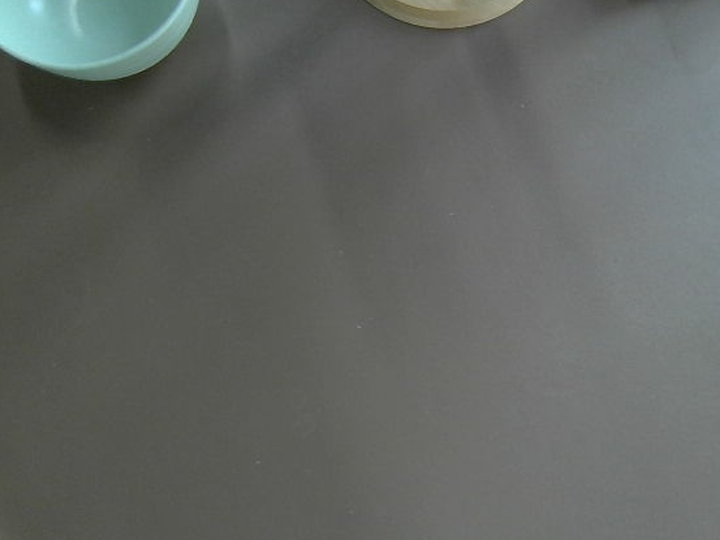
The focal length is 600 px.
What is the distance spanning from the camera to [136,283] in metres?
0.37

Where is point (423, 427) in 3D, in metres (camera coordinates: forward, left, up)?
(0.350, -0.037, -0.092)

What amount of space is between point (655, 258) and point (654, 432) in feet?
0.34

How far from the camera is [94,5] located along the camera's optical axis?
0.39m

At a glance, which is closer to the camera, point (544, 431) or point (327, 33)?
point (544, 431)

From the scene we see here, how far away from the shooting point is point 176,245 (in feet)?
1.22

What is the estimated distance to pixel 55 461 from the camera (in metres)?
0.36

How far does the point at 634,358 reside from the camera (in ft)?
1.15

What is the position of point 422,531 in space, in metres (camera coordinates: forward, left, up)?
(0.343, -0.036, -0.150)

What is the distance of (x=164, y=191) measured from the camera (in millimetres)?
376

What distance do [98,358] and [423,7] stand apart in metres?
0.29

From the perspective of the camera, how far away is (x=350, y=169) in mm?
372

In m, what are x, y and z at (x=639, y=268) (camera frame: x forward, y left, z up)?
(0.356, -0.168, 0.001)

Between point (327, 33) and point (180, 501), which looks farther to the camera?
point (327, 33)

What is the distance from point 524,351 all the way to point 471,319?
0.118ft

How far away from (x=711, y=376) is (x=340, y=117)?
0.27 m

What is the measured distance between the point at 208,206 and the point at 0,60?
16.7cm

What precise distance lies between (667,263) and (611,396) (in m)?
0.09

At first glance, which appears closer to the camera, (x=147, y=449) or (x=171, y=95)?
(x=147, y=449)

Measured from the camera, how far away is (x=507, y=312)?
0.36m

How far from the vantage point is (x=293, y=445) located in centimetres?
35.3
